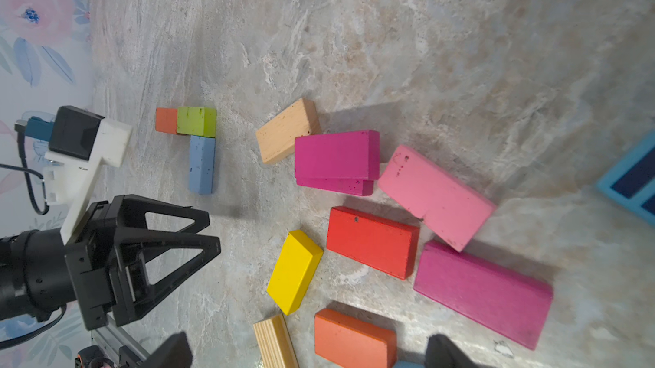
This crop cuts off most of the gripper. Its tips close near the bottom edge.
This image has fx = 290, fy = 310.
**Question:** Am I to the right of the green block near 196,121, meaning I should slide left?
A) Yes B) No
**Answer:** A)

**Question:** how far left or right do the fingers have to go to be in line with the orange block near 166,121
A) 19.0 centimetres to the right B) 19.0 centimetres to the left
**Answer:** B)

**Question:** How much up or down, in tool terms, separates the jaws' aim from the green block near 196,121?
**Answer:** 0.2 centimetres up.

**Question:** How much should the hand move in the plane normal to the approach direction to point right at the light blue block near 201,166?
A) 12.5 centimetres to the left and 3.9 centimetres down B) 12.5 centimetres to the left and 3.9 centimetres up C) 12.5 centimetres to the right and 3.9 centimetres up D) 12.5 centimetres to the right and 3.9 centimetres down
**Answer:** A)

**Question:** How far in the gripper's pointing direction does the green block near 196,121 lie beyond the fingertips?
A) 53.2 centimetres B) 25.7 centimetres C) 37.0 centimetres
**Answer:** B)

